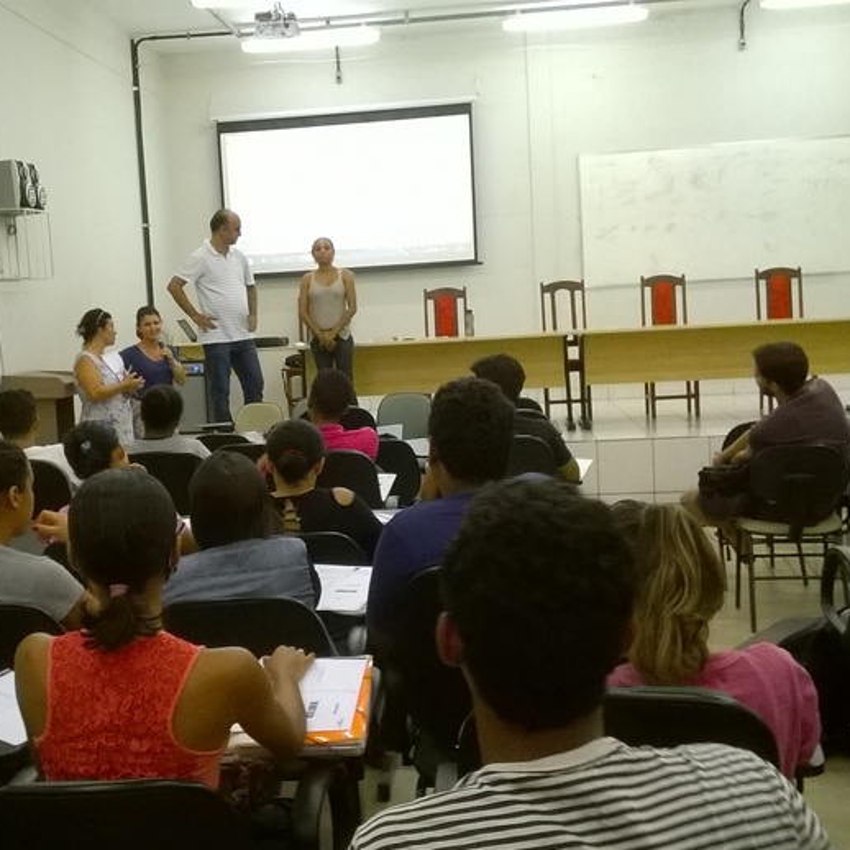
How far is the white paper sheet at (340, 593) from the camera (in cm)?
278.3
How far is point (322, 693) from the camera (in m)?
1.98
